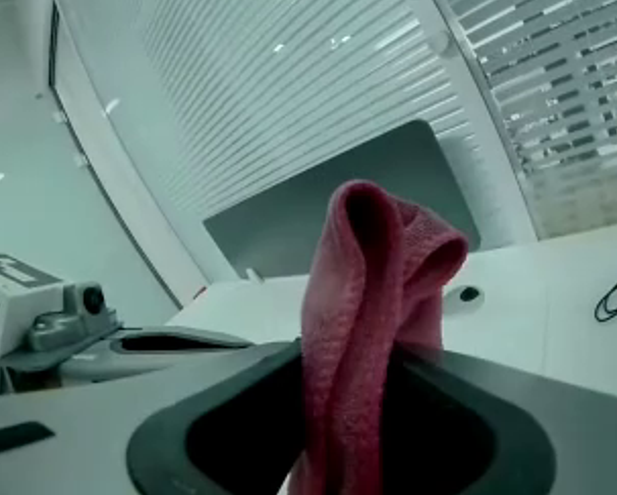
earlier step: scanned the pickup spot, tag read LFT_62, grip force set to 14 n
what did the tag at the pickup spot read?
LFT_62

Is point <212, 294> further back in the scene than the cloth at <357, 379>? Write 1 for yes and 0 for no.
1

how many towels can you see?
there is one towel.

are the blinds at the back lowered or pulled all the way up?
the blinds are lowered.

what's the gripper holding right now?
a pinkish-red cloth

